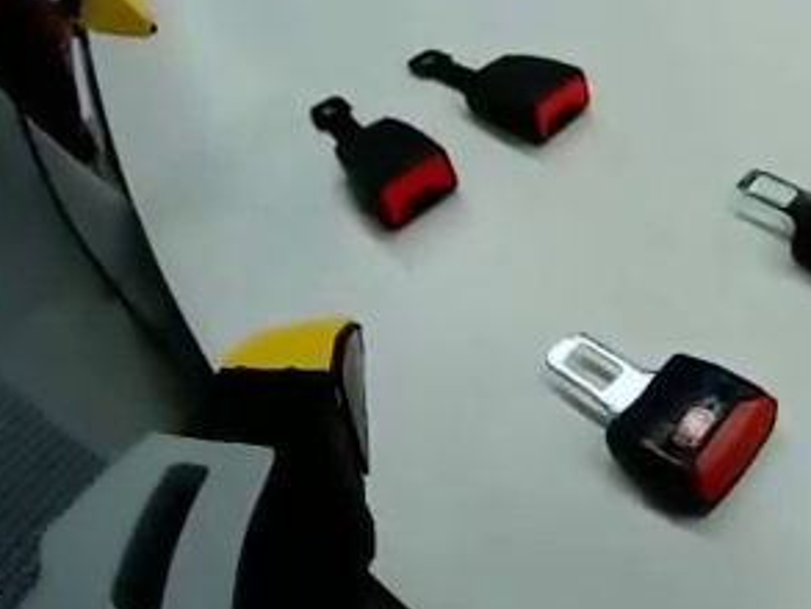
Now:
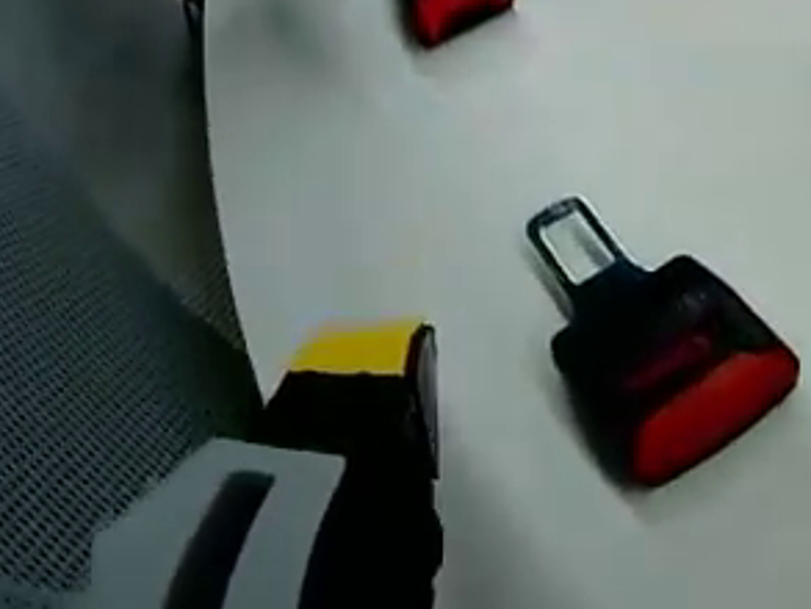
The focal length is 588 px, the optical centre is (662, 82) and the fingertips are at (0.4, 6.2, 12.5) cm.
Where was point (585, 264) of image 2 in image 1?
[603, 377]
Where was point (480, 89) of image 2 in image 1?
[450, 262]
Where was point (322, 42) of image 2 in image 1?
[279, 224]
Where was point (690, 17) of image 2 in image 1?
[607, 182]
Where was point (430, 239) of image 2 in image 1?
[462, 384]
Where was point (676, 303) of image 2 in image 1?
[690, 382]
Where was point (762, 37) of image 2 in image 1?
[668, 189]
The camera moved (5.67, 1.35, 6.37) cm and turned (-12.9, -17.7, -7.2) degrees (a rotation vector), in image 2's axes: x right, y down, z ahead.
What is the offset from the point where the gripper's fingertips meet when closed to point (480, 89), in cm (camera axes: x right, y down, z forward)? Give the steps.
Same point in image 1: (450, 262)
Lens distortion: too large to triangulate
Depth ≈ 24.3 cm
Right of the camera ≈ -7.8 cm
Down from the camera ≈ 0.3 cm
Offset = (right, down, depth) − fingertips = (-7.8, 0.3, 24.3) − (0.4, 6.2, 12.5) = (-8.2, -5.9, 11.8) cm
Would the fingertips close on that exact spot? no
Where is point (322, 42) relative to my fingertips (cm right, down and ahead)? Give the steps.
Same point in image 1: (279, 224)
Lens distortion: too large to triangulate
Depth ≈ 28.3 cm
Right of the camera ≈ -18.6 cm
Down from the camera ≈ -2.2 cm
Offset = (right, down, depth) − fingertips = (-18.6, -2.2, 28.3) − (0.4, 6.2, 12.5) = (-19.0, -8.4, 15.8) cm
Would the fingertips close on that exact spot? no
